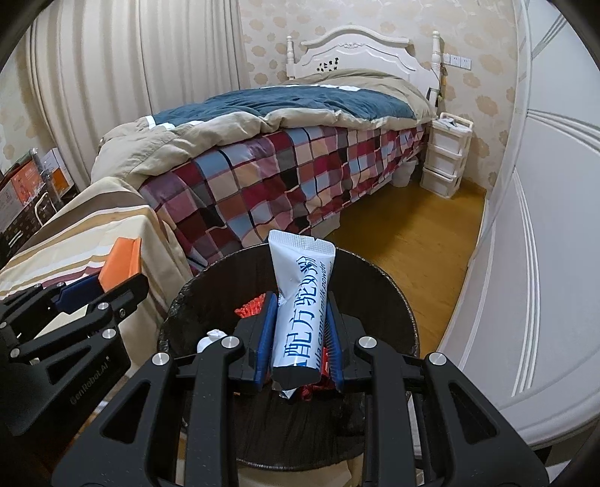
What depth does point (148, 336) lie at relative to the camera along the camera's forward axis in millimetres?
170

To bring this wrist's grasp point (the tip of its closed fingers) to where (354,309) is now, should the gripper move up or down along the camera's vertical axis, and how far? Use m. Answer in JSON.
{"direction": "down", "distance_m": 0.051}

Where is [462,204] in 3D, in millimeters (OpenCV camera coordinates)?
(1172, -270, 1358)

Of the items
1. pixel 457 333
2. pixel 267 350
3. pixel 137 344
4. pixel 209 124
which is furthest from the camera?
pixel 457 333

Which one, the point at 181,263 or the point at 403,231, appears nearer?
the point at 181,263

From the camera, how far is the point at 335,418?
0.659 feet

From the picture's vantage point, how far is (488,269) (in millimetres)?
544

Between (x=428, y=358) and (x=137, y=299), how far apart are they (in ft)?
0.52

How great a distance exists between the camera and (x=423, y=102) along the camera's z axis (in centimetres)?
117.7

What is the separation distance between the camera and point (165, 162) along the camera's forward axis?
390 mm

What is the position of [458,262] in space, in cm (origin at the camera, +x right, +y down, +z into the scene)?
(80.5, 10.6, 98.0)

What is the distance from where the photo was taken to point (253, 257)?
30.6 centimetres

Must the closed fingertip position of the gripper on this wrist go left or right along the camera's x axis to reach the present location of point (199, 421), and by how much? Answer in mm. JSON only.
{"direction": "left", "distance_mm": 27}

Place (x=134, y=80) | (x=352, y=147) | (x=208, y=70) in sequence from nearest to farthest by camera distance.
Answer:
(x=352, y=147)
(x=134, y=80)
(x=208, y=70)

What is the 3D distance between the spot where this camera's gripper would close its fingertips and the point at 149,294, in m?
0.18

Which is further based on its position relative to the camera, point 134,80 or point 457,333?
point 134,80

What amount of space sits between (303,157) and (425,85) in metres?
1.47

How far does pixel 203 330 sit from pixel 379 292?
22.5 centimetres

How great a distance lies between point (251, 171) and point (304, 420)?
1.693 feet

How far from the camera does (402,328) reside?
214 mm

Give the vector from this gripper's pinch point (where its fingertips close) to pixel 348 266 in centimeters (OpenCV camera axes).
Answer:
(6.0, -0.5, 15.9)

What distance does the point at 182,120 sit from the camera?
604mm

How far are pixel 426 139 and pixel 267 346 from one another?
1745 mm

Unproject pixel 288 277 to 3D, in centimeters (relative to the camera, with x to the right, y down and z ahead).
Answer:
(-0.6, 1.8, 11.8)

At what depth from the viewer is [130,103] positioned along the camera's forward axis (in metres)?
1.24

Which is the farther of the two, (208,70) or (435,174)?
(208,70)

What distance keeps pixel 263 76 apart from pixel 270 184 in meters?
2.28
